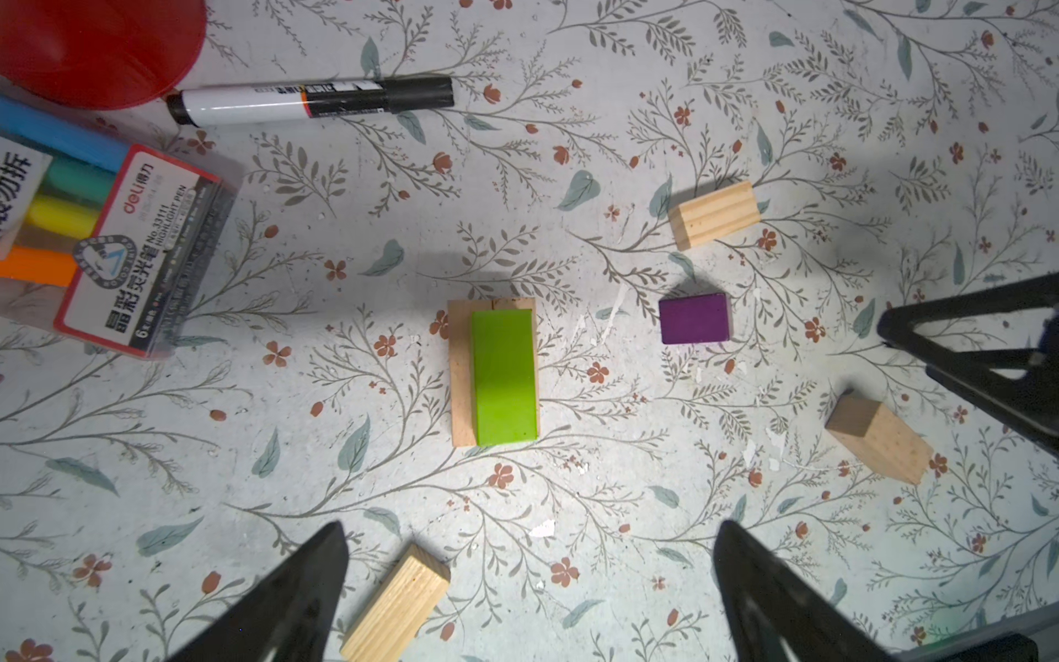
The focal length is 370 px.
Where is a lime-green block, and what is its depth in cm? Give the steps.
Pixel: (502, 329)
Endpoints: (474, 378), (534, 376)
Apparent span = √((534 − 474)² + (378 − 376)²) = 60 px
Real span ≈ 2.9 cm
Distance from the camera = focal length × real span / apparent span = 370 × 2.9 / 60 = 17.9 cm
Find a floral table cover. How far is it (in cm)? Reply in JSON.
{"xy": [880, 111], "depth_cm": 30.5}
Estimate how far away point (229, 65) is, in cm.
20.8
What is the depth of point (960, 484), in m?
0.32
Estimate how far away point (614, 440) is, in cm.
25.3
